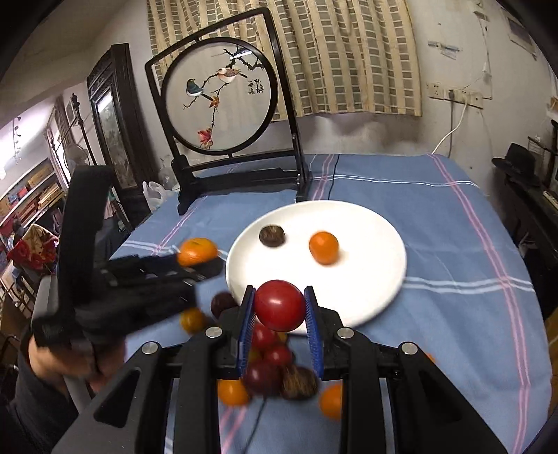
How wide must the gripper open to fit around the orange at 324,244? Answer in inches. 1.6 inches
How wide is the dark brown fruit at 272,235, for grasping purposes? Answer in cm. 4.3 centimetres
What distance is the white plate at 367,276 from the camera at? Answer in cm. 27.2 centimetres
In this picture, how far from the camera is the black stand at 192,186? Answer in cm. 58.4 centimetres
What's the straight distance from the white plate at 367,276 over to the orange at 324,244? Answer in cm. 7.4 centimetres
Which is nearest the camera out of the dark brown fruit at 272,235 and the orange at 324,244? the orange
